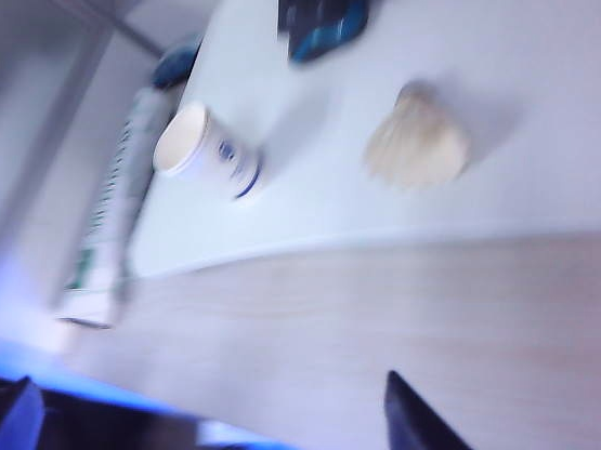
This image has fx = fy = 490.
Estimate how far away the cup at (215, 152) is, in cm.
46.6
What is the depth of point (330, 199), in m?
0.408
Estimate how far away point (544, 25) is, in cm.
33.5
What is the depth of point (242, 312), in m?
0.514
